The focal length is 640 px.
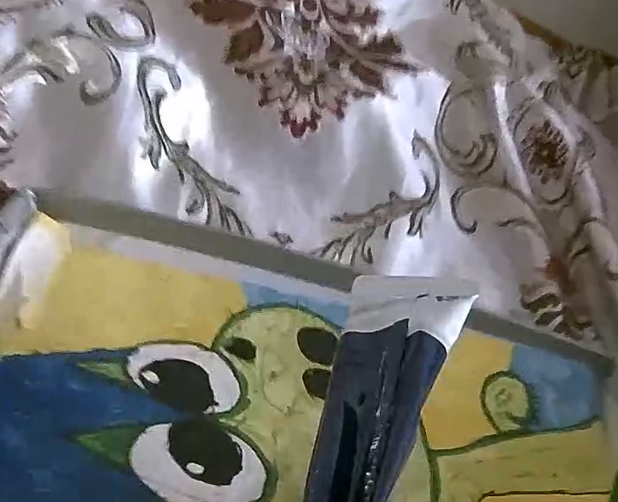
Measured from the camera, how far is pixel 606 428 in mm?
349

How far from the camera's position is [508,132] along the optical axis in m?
0.434

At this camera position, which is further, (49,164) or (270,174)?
(270,174)

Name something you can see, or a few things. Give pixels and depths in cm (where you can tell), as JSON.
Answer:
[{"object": "floral cloth", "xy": [240, 45], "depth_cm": 39.9}, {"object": "painted tray", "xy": [540, 337], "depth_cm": 36.2}, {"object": "dark blue snack packet", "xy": [381, 414]}]

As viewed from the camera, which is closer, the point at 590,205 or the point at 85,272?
the point at 85,272

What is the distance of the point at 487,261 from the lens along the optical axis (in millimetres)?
407

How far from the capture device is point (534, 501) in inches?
11.28

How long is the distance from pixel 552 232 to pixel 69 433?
33.1 cm

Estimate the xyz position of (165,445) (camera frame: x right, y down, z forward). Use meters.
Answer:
(-0.059, 0.077, 0.246)

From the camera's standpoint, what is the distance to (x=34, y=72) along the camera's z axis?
334mm

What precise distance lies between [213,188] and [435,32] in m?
0.234

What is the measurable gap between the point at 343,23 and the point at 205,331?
25.7cm

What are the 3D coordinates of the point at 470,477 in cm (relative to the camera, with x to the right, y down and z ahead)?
(7.8, 10.7, 28.6)

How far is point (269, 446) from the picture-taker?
26.3cm

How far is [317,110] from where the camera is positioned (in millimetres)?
395

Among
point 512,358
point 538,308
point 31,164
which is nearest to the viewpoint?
point 31,164

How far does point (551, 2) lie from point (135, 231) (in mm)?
799

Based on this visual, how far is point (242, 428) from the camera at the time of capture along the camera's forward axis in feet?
0.874
